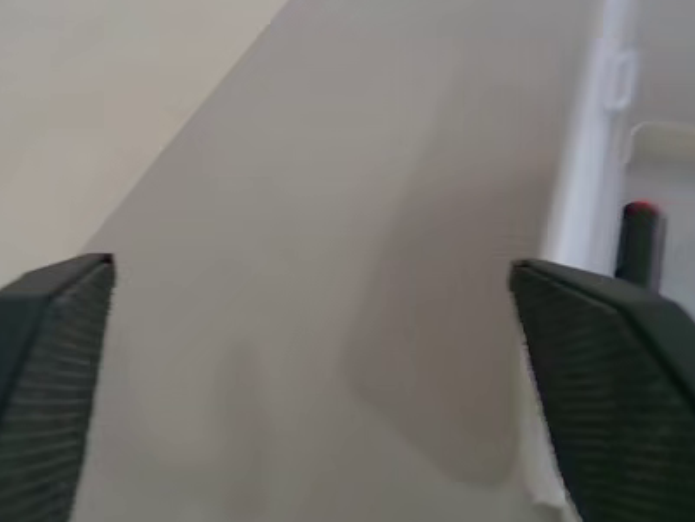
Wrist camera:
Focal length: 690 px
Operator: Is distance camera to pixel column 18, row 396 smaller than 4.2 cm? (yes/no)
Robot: No
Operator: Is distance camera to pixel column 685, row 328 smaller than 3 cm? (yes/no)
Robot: No
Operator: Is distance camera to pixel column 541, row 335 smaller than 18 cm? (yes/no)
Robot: Yes
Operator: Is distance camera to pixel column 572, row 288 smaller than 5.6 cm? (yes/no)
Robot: No
